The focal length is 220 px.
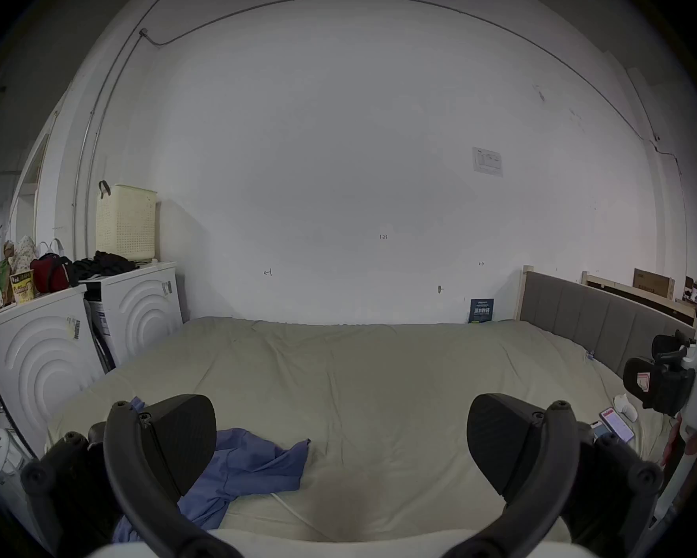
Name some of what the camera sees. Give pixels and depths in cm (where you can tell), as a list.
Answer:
- cream perforated plastic basket [125, 221]
- pale olive-green cloth cover [352, 377]: 68.0 cm
- blue short-sleeved shirt [250, 464]: 30.6 cm

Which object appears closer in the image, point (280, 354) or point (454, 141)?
point (280, 354)

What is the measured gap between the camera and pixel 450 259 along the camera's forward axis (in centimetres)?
119.9

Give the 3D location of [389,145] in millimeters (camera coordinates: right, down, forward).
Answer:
(230, -745, 1098)

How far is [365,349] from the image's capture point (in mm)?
875

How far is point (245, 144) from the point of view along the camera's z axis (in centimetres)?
109.3

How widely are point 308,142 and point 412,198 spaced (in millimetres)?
656

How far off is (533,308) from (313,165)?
1.500m

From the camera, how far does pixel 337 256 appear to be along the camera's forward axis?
3.937 ft

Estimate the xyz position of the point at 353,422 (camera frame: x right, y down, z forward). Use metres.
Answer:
(0.015, 0.353, 0.478)

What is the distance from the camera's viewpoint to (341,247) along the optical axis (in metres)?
1.192

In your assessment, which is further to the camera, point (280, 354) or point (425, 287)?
point (425, 287)

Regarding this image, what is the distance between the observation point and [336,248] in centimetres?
119.3

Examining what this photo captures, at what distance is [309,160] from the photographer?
1.116m

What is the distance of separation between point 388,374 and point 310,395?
0.885ft

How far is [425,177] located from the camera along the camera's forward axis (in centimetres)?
112.7

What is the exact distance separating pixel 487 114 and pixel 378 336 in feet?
5.129

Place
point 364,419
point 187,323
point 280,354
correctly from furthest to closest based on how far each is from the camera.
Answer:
1. point 187,323
2. point 280,354
3. point 364,419
